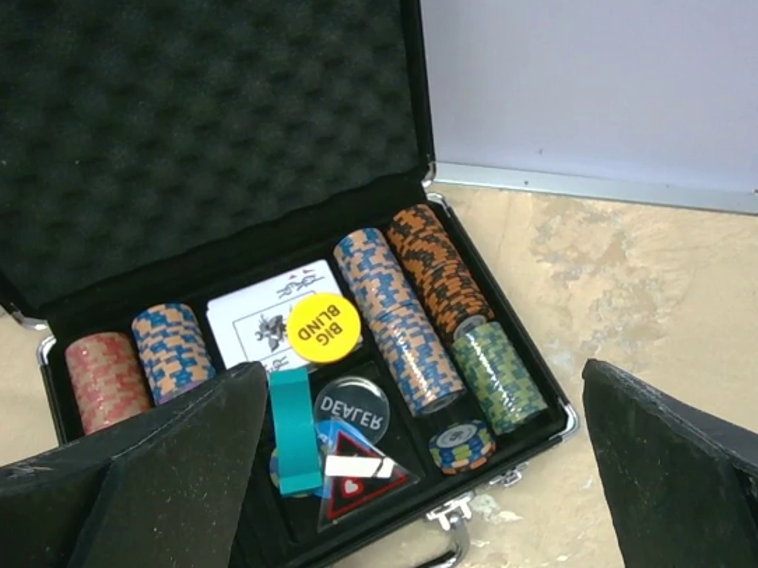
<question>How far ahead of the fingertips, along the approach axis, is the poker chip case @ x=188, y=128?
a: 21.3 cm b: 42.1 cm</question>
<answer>a</answer>
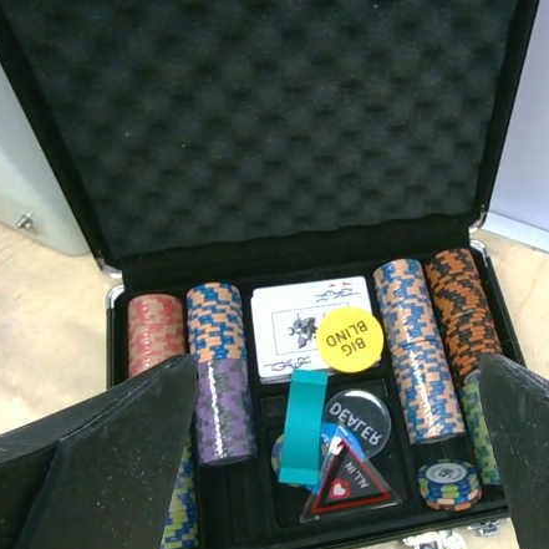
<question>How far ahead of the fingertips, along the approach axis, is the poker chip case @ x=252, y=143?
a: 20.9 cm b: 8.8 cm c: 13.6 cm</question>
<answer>a</answer>
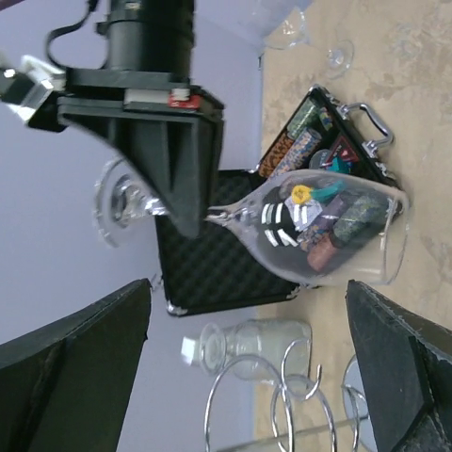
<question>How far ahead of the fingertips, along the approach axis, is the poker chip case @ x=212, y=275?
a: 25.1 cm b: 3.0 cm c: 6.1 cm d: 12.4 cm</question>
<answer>a</answer>
